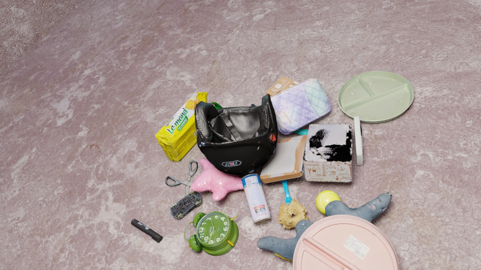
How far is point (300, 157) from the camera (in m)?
0.954
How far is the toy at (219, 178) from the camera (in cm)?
106.9
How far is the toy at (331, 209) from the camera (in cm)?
83.6
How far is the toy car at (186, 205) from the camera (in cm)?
106.4
